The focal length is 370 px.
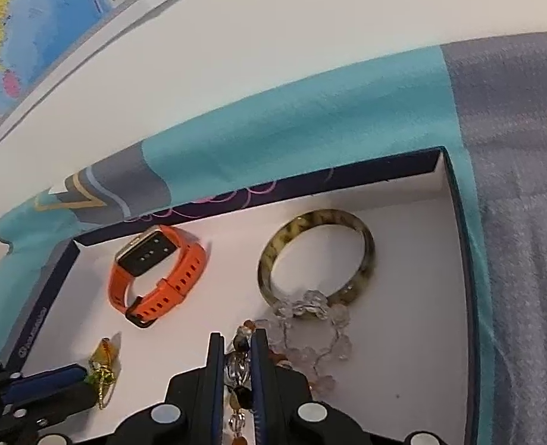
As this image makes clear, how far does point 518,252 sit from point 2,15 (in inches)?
16.45

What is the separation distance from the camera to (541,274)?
12.3 centimetres

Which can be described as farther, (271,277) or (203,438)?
(271,277)

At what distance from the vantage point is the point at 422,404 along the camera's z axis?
0.116 meters

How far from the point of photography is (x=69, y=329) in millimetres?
243

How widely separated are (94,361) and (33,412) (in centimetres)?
5.6

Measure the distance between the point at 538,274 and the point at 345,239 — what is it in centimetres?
9.8

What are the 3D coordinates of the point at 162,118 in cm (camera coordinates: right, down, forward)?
(-9.4, -9.2, 30.0)

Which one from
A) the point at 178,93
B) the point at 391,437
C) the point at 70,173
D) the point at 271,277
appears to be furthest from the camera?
the point at 70,173

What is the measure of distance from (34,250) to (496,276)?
51.1cm

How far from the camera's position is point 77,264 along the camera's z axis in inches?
11.25

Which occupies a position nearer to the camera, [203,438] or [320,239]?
[203,438]

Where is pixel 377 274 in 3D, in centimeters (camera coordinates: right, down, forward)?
(4.8, 2.3, 16.2)

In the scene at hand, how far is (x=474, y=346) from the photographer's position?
98 mm

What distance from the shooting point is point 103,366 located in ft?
0.638

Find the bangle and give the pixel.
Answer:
[321, 217]

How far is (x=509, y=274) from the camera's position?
0.431 feet

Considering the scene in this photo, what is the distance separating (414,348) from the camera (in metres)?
0.132
